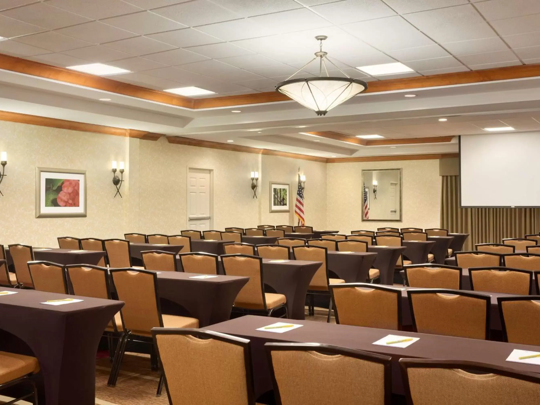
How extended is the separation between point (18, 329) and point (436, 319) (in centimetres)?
239

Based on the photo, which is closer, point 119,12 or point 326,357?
point 326,357

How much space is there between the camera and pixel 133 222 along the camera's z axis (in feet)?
36.4

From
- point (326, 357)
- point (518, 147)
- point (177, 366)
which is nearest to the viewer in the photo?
point (326, 357)

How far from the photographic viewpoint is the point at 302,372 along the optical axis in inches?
77.4

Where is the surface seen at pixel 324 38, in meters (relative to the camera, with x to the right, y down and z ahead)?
(0.56, -1.69, 5.80)

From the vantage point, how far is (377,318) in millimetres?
3405

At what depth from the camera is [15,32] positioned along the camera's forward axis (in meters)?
5.70

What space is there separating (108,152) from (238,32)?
5.84 meters

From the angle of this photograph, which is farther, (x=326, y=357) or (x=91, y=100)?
(x=91, y=100)

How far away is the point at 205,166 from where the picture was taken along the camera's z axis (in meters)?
12.9

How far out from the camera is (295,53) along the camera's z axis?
6.37 m

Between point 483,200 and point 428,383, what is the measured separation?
11.8 metres

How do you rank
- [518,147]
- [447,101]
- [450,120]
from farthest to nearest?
1. [518,147]
2. [450,120]
3. [447,101]

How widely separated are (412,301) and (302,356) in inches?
61.3

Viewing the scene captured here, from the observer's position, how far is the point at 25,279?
651 centimetres

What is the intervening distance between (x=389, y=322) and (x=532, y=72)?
16.6ft

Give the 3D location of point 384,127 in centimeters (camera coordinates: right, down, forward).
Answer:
(243, -160, 1196)

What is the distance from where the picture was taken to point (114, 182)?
10776 mm

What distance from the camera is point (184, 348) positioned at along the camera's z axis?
7.29ft

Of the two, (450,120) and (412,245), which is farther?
(450,120)

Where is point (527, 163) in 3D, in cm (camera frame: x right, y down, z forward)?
(567, -85, 1228)

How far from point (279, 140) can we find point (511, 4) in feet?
28.3
